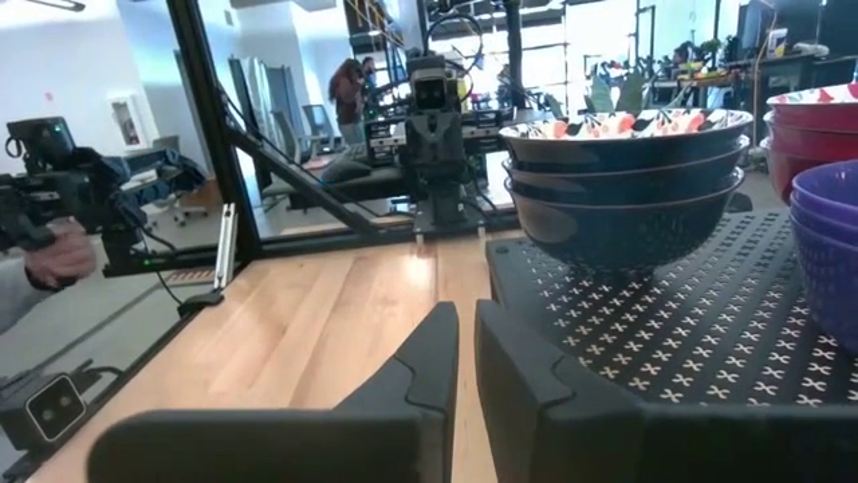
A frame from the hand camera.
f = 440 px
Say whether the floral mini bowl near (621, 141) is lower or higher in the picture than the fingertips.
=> higher
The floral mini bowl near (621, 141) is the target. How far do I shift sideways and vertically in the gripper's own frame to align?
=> 7.6 cm right, 3.1 cm up
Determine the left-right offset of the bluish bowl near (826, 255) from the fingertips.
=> 14.1 cm right
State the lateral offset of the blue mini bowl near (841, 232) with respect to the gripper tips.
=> 13.8 cm right
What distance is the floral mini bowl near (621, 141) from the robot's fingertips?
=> about 12.9 cm
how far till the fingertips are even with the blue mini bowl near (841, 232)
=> about 5.1 cm
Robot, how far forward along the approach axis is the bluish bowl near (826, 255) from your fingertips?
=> about 5.6 cm
